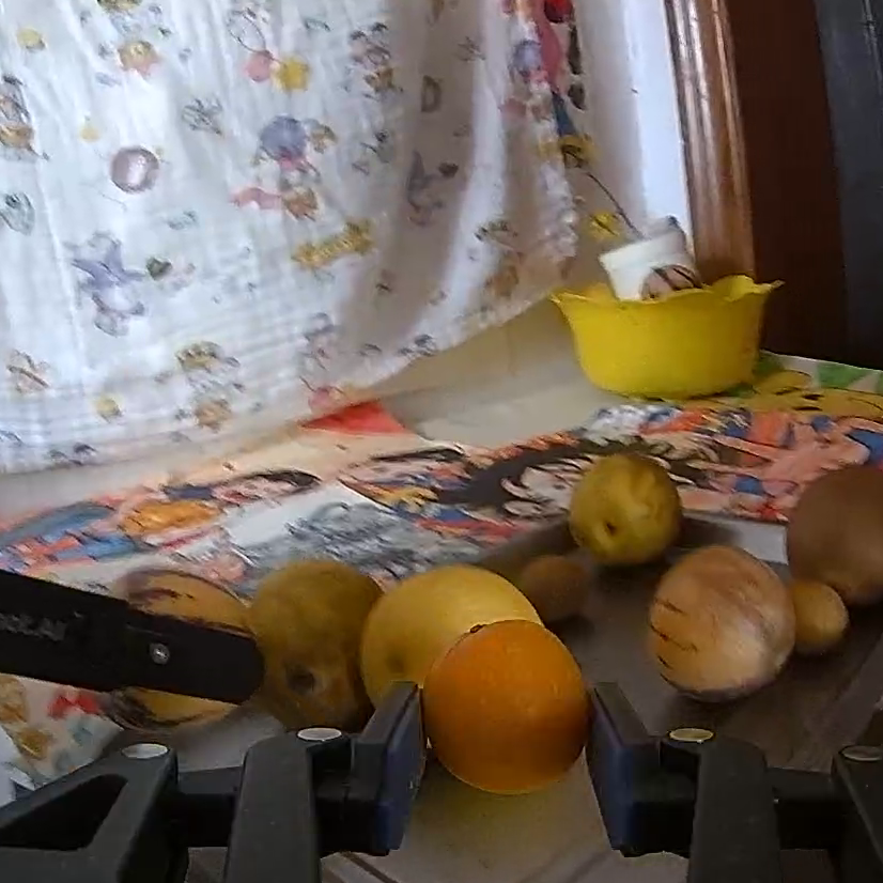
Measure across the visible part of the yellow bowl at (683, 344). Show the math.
Physical span ≈ 17.0 cm
Opposite edges: (576, 346), (760, 334)
Span in the image = √((760 - 576)² + (346 - 334)²) = 184 px
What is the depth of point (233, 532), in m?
0.46
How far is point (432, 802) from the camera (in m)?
0.21
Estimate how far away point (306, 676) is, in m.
0.23
